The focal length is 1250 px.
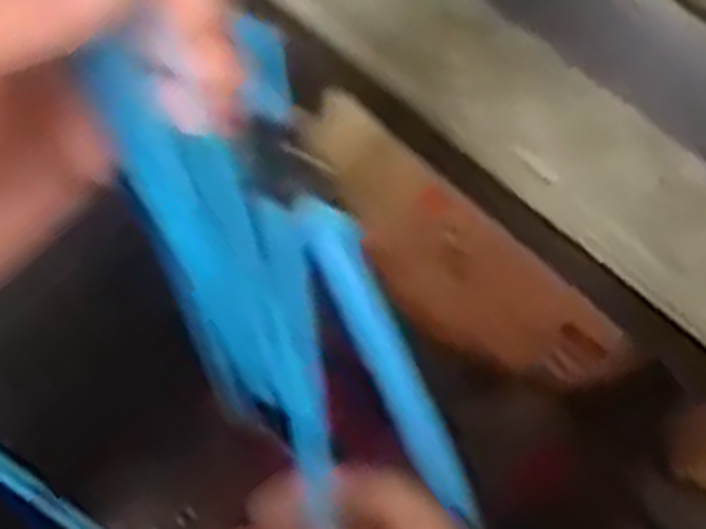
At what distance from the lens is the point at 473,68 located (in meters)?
0.447

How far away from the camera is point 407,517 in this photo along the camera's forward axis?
0.328 meters

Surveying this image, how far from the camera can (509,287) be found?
104.9 centimetres

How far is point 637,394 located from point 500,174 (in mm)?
617

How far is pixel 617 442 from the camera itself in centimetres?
102.2

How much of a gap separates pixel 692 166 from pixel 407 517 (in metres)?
0.182

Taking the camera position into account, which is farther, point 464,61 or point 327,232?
point 464,61

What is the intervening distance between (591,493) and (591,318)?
0.141m

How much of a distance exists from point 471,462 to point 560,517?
0.276 feet

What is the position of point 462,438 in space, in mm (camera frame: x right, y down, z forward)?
(91, 147, 1067)

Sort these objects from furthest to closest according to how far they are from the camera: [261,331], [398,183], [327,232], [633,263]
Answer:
[398,183] > [633,263] > [261,331] > [327,232]

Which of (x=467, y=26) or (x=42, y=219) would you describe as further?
(x=467, y=26)

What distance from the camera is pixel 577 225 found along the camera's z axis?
0.438 metres

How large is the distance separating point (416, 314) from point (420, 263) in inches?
1.75

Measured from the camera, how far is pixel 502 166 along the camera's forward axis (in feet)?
1.446

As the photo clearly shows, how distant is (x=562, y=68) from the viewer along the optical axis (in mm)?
449

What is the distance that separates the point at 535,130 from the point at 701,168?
5.7 centimetres

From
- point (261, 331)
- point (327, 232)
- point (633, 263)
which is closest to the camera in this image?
point (327, 232)

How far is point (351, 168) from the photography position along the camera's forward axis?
3.413ft

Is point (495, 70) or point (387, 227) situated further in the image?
point (387, 227)

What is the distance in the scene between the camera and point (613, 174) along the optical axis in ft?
1.444

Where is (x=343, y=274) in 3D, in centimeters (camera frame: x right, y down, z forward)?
(-0.2, 0.2, 28.6)

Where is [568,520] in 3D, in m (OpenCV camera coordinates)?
(0.173, 0.208, 1.035)
